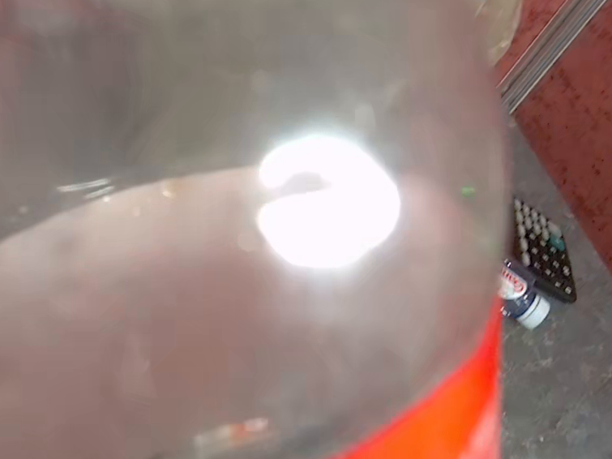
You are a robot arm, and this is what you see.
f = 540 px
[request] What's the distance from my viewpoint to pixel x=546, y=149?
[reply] 0.912 m.
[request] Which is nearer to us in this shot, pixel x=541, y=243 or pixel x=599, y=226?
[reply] Pixel x=541, y=243.
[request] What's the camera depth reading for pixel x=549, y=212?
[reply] 0.763 m.
